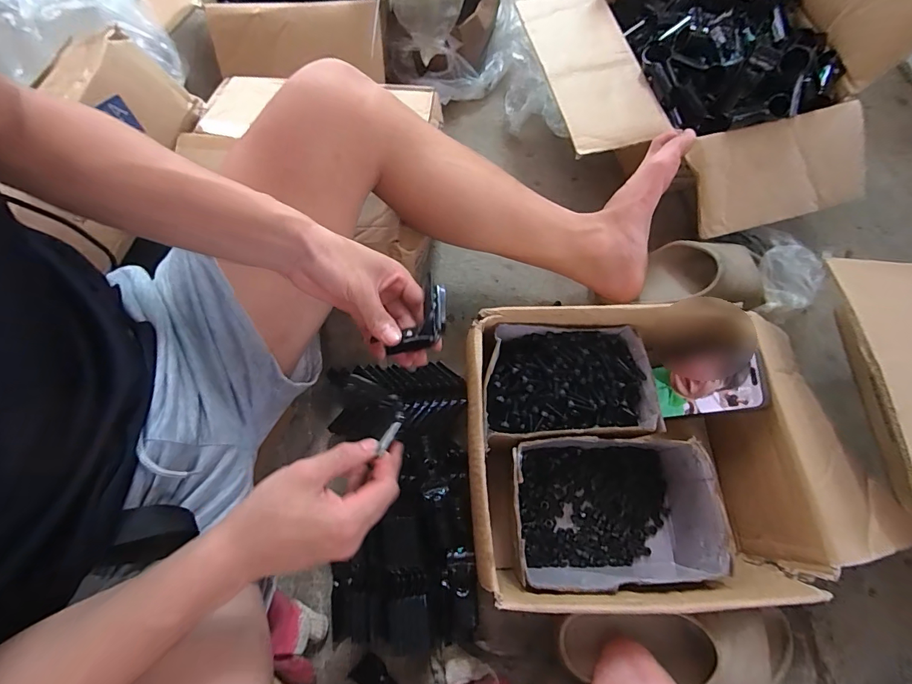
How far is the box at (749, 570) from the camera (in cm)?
49.2
